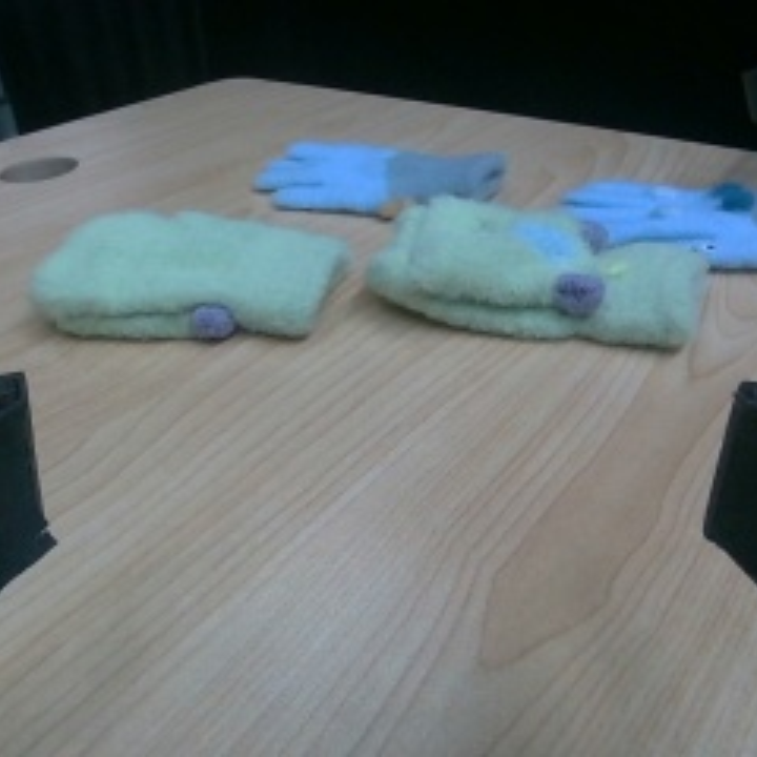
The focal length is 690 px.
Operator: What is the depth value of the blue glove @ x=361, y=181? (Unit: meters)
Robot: 0.347
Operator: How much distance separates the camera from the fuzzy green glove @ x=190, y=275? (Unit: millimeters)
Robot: 250
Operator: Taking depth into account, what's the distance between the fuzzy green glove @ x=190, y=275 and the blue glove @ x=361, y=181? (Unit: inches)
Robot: 5.3
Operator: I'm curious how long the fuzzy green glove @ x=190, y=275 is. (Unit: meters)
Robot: 0.111
